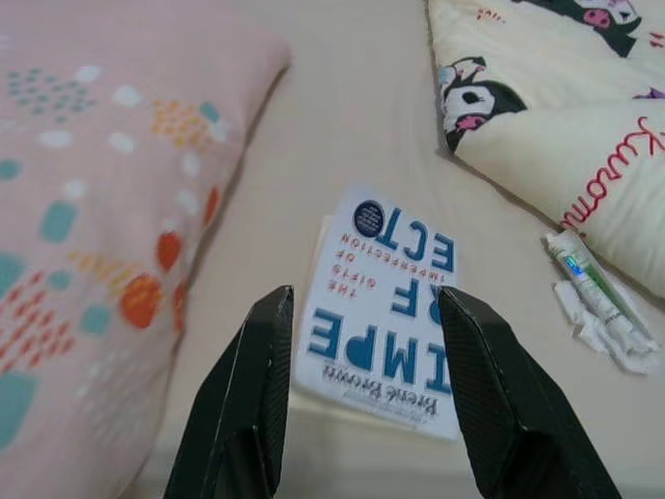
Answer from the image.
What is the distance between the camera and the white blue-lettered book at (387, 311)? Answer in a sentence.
From the lens, the white blue-lettered book at (387, 311) is about 380 millimetres away.
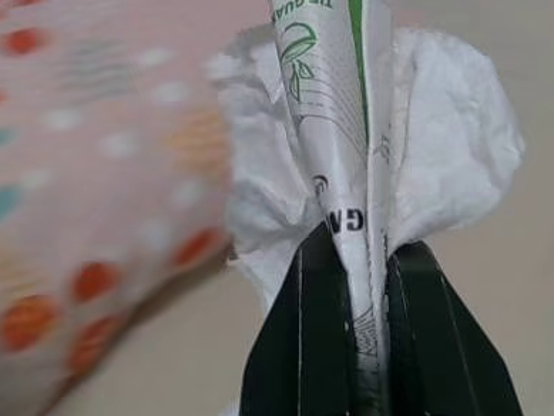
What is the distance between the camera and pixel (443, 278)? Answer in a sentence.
From the lens, pixel (443, 278) is about 82 millimetres away.
